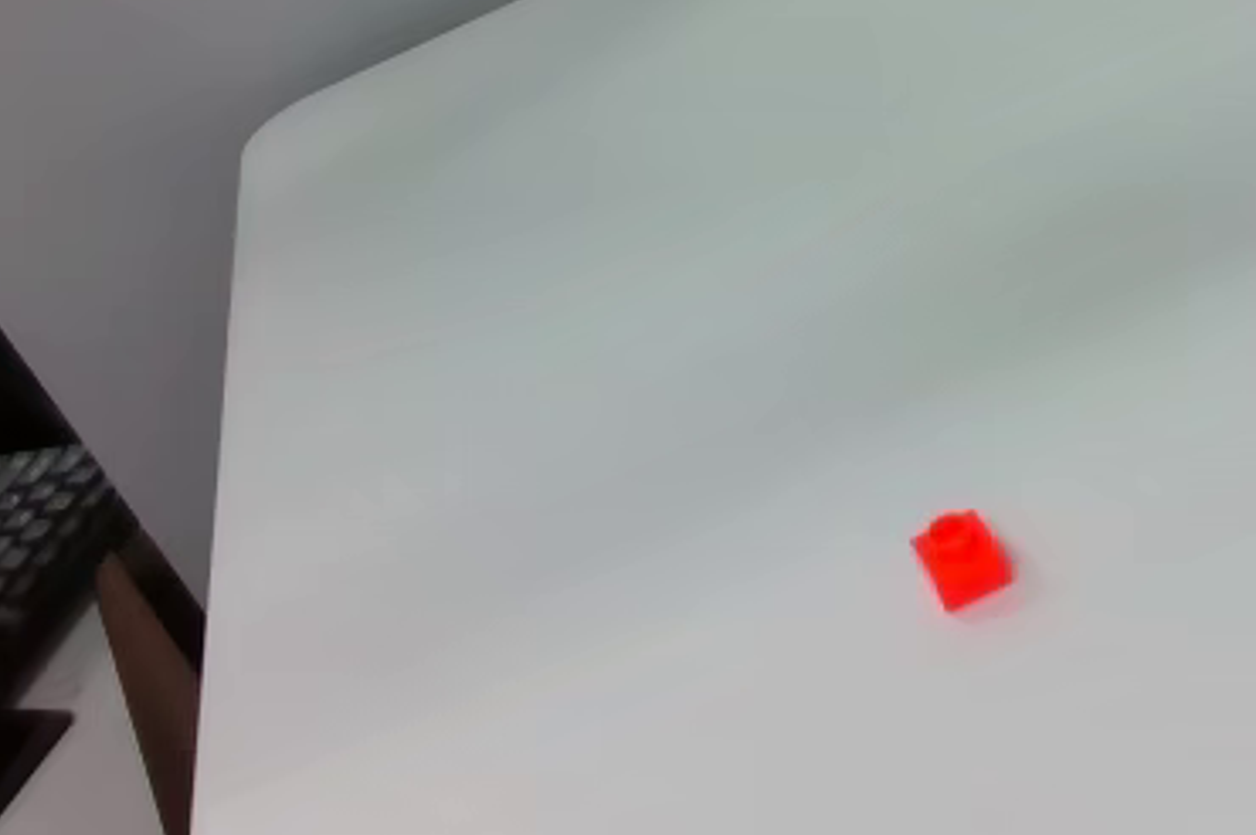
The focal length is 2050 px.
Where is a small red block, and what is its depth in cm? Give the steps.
Location: (969, 568)
Edge pixels: (944, 518), (982, 594)
Size in the image = sqrt((982 - 944)^2 + (594 - 518)^2) = 85 px
Real size ≈ 1.8 cm
Distance = focal length * real size / size in the image = 2050 * 1.8 / 85 = 43.4 cm
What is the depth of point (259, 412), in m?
0.624
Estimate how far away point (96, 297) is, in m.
0.849
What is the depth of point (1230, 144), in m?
0.545
